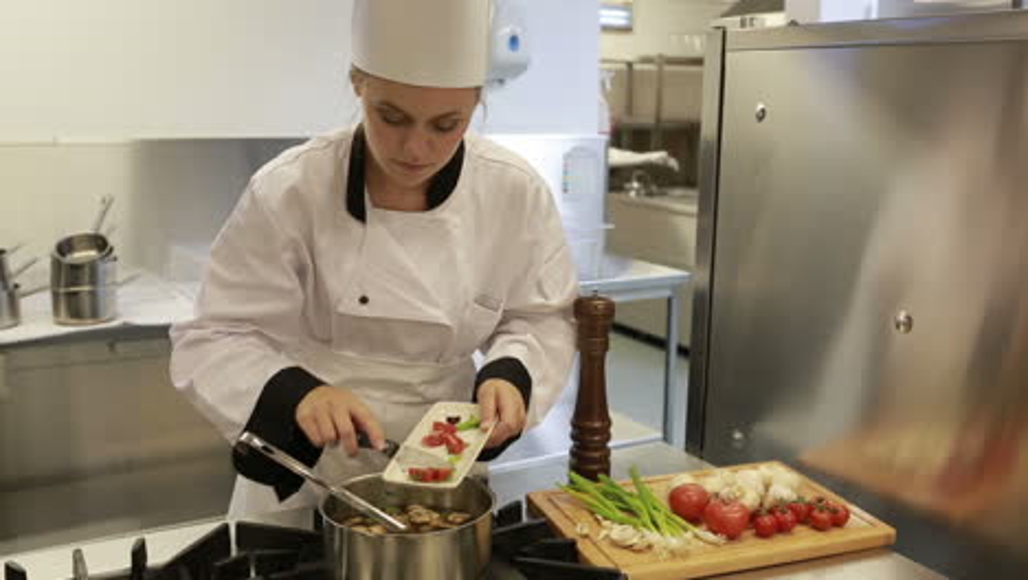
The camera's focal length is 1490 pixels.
Does the width of the white chef jacket at (378, 293) exceed 1 meter? Answer yes or no.
no
Would the black collar at (359, 176) go between two walls 0.4 meters apart? Answer yes or no.
yes
how long is the wooden pepper grinder at (591, 389)
About 0.25 meters.
Tell which is farther away: the white chef jacket at (378, 293) or the cooking utensil at (319, 482).
the white chef jacket
Could you check which is nearer to the camera, the metal saucepan at (86, 304) or the wooden pepper grinder at (591, 389)?
It's the wooden pepper grinder.
Could you estimate how far the black collar at (359, 176) is from the camera?
Close to 2.06 meters.
